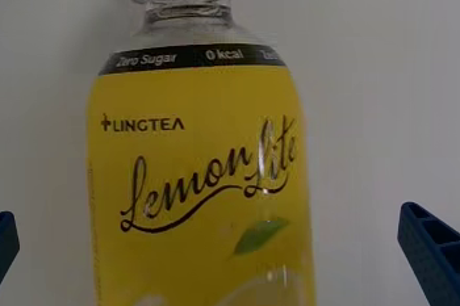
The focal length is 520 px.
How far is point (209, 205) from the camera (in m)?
0.122
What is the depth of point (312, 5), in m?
0.196
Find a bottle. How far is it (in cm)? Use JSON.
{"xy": [197, 174], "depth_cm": 12.2}
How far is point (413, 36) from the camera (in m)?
0.203
